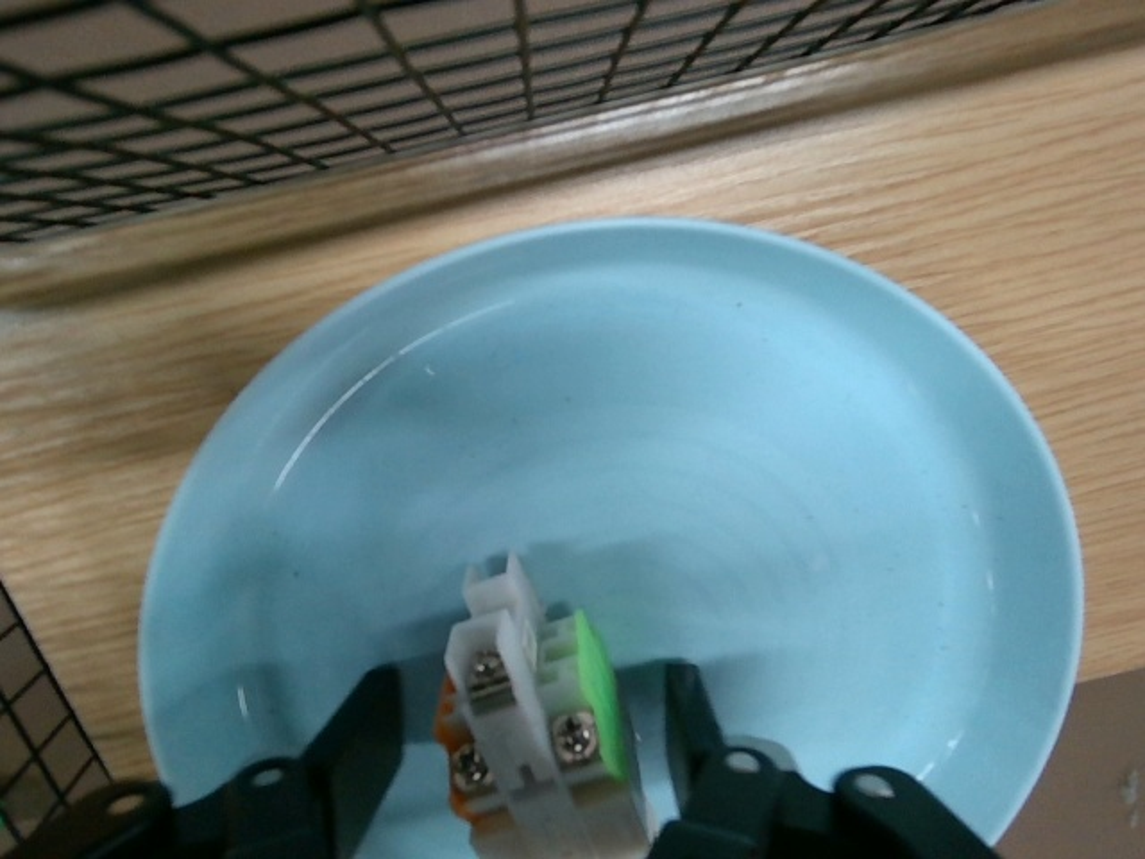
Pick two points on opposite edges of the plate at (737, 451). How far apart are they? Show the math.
Real size ≈ 17.6 cm
Edges: (155, 549), (1073, 521)
Size in the image = √((1073 − 155)² + (549 − 521)²) = 918 px
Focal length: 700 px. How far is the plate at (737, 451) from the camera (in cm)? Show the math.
Depth = focal length × real size / size in the image = 700 × 17.6 / 918 = 13.4 cm
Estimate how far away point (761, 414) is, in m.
0.142
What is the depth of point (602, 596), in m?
0.152
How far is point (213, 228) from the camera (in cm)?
12.6
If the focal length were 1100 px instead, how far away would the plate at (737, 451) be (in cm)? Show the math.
Depth = focal length × real size / size in the image = 1100 × 17.6 / 918 = 21.1 cm
